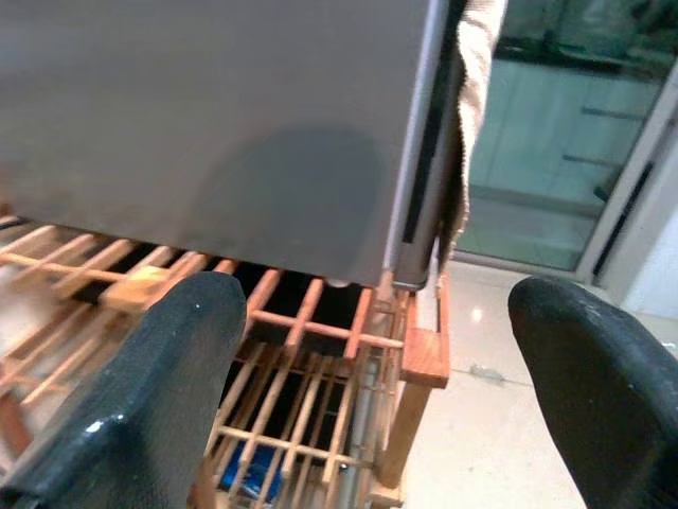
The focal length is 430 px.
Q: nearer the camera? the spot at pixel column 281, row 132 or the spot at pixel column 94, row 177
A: The spot at pixel column 281, row 132.
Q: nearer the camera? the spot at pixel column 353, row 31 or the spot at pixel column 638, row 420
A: The spot at pixel column 638, row 420.
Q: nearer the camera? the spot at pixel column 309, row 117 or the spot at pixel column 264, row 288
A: The spot at pixel column 309, row 117.
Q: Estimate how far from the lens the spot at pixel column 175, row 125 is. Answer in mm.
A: Approx. 347 millimetres.
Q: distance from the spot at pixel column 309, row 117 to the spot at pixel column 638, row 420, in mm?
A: Approx. 296 millimetres.
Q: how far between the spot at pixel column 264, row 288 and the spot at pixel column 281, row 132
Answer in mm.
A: Approx. 145 millimetres.
